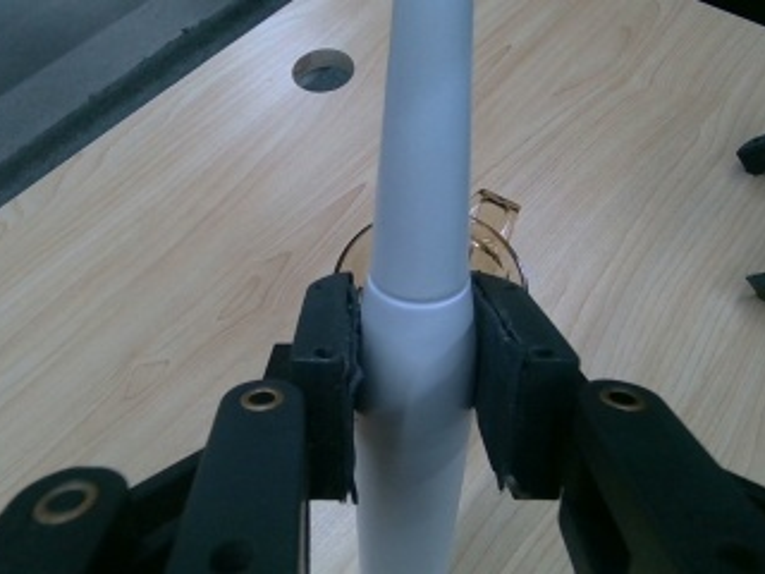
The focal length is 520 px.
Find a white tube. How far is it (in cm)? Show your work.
Position in the image: (412, 424)
Opposite edges: (367, 284), (470, 289)
Span in pixels = sqrt((470 - 367)**2 + (289 - 284)**2) = 103 px
Real span ~ 1.8 cm
Depth = focal length * real span / span in pixels = 520 * 1.8 / 103 = 9.1 cm
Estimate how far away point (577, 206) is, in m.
0.333
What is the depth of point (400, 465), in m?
0.106
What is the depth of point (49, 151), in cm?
119.0
